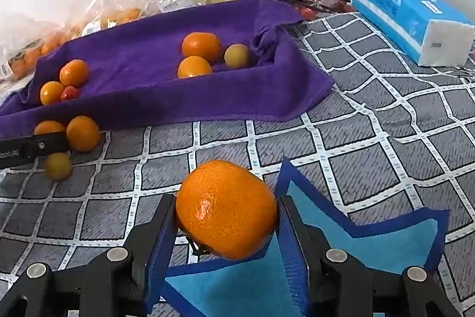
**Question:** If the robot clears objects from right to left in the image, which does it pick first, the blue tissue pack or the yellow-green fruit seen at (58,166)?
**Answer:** the blue tissue pack

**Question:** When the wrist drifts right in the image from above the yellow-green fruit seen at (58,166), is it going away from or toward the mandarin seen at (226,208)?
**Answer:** toward

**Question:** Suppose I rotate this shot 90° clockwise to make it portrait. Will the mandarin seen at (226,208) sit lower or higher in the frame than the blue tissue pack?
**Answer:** higher

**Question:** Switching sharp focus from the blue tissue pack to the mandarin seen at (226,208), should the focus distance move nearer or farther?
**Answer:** nearer

